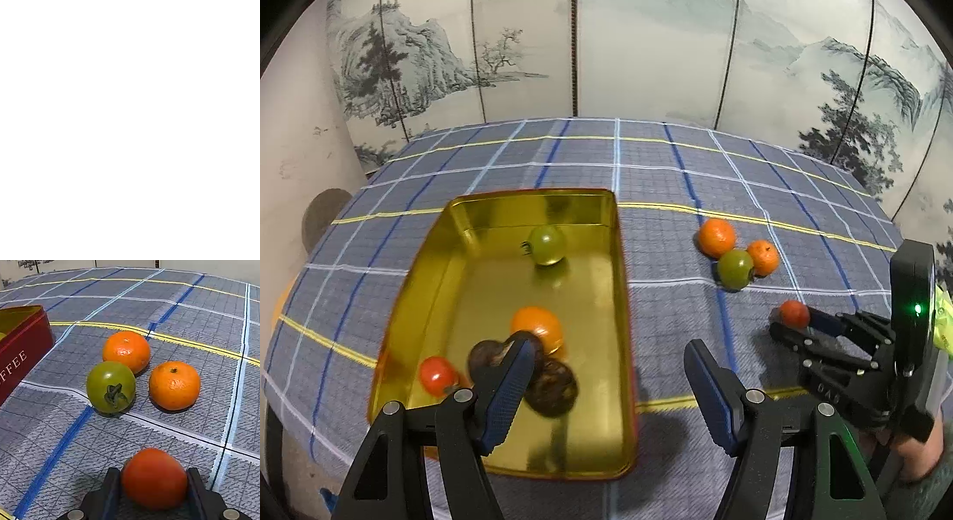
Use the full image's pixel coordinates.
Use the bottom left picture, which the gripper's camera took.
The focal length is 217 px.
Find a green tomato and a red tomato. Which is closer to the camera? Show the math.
Green tomato: at (111, 386), depth ≈ 13.8 cm
Red tomato: at (154, 478), depth ≈ 10.0 cm
Compare the depths: 10.0 < 13.8
Closer: red tomato
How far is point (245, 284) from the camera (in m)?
0.380
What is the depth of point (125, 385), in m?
0.142
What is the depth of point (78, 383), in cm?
17.9
